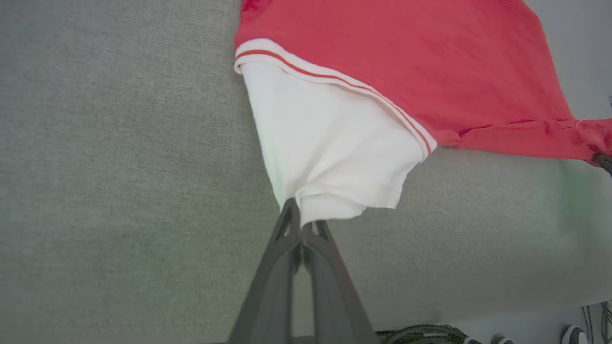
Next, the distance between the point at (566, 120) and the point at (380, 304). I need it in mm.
They're about 312 mm apart.
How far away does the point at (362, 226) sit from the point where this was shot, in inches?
7.6 in.
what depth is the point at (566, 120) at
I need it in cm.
Roughly 26.6 cm.
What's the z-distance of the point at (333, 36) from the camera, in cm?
Roughly 18.7 cm.
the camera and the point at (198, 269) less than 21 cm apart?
Yes
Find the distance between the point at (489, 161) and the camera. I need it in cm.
Somewhere near 23.0 cm.
